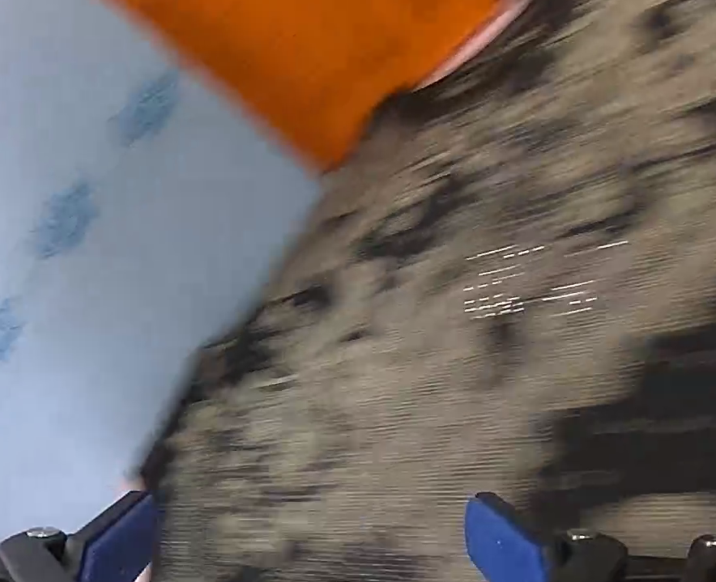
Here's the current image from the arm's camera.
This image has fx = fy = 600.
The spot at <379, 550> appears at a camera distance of 21.3 cm.
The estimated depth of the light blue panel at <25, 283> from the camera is 38.2 cm.
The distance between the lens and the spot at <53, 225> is 38.3 cm.
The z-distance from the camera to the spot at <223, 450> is 34.0 cm.
